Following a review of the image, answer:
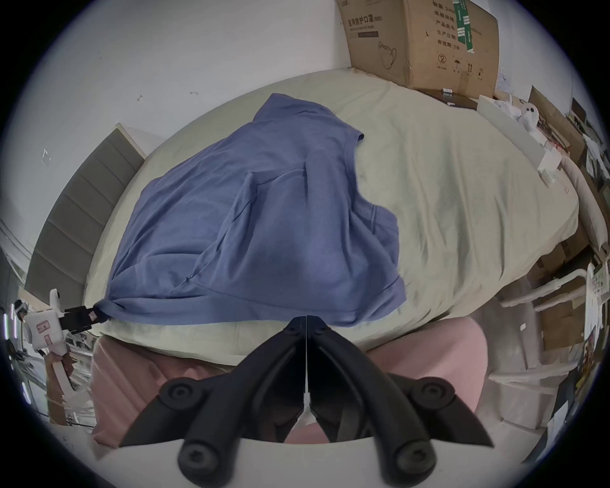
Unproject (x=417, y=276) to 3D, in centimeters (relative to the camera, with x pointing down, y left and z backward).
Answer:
(3.1, -11.0, -15.2)

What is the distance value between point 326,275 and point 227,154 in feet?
1.120

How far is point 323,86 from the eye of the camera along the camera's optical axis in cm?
48.5

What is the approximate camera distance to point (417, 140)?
0.244 meters

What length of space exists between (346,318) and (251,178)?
0.227 m

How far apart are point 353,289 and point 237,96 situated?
1188 millimetres

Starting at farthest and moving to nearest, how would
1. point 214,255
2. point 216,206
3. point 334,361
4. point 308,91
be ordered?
point 308,91, point 216,206, point 214,255, point 334,361

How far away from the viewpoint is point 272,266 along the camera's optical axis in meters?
0.190

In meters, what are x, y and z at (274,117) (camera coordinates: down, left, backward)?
(-0.297, 0.070, -0.353)

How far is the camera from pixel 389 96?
14.14 inches

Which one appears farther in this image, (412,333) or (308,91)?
(308,91)

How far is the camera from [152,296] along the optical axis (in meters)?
0.216

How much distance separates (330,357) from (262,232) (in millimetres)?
167

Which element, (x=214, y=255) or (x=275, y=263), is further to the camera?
(x=214, y=255)

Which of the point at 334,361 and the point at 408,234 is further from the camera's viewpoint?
the point at 408,234

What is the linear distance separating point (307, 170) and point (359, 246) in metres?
0.129

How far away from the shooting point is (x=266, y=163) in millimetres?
286

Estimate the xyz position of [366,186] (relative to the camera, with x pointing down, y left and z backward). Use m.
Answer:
(-0.075, -0.080, -0.218)

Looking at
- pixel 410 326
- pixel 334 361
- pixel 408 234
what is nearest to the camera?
pixel 334 361

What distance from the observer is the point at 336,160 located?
24.3 centimetres

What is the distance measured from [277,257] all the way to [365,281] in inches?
3.71

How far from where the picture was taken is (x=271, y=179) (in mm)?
254

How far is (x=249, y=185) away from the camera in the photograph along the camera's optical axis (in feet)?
0.809
